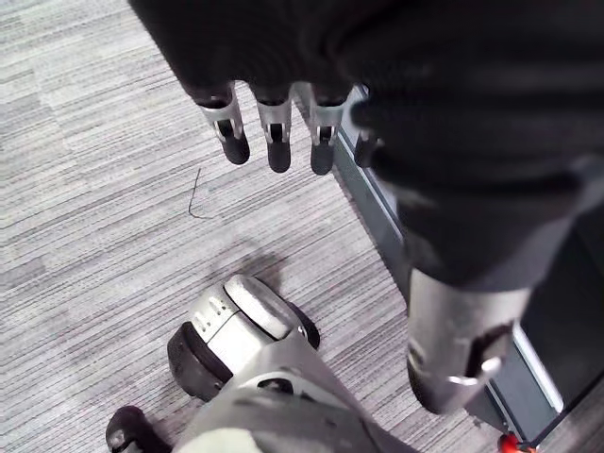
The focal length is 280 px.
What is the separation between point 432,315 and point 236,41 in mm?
96

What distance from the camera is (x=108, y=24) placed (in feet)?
2.04

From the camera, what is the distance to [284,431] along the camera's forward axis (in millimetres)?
120

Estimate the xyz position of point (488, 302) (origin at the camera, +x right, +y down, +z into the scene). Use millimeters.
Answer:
(51, 19, 82)

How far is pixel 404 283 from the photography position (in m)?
0.57

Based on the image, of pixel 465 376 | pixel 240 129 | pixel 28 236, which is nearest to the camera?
pixel 465 376

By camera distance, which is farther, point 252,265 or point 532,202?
point 252,265

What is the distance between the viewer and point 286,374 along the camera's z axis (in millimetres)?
172

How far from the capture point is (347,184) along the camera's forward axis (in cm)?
61.3

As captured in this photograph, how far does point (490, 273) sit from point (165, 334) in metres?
0.57

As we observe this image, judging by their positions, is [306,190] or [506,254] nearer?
[506,254]

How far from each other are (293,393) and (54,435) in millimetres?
590

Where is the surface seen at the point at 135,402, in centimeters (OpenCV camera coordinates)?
(-30.7, 29.3, 50.0)

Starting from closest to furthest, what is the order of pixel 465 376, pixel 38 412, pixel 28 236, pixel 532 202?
pixel 532 202
pixel 465 376
pixel 38 412
pixel 28 236

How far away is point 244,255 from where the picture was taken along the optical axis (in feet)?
1.87

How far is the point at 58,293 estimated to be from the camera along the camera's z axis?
510 millimetres

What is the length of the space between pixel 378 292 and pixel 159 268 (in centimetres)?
43.5

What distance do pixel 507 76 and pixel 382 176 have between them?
0.109 feet

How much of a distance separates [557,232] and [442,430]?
648 millimetres

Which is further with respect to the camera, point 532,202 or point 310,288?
point 310,288

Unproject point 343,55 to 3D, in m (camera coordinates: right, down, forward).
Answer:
(0.007, -0.040, 0.063)

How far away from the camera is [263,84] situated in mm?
83

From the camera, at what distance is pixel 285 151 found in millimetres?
192
